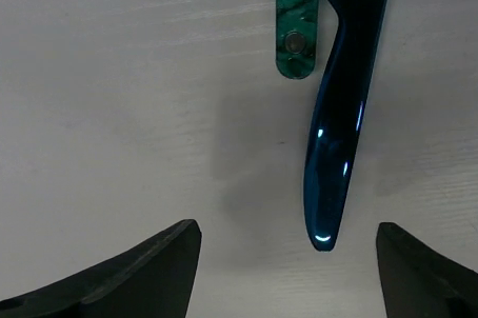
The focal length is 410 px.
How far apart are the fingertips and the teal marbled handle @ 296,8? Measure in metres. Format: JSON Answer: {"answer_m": 0.075}
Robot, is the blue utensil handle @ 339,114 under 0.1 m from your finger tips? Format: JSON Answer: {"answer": true}
